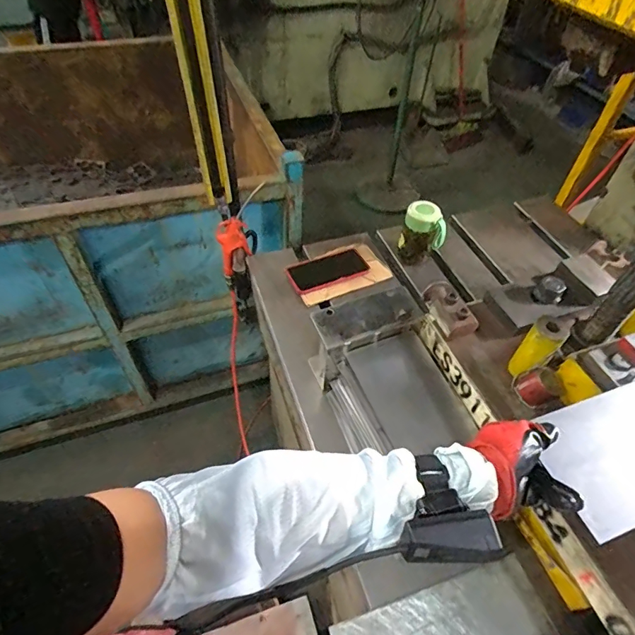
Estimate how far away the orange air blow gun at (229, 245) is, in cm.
94.1
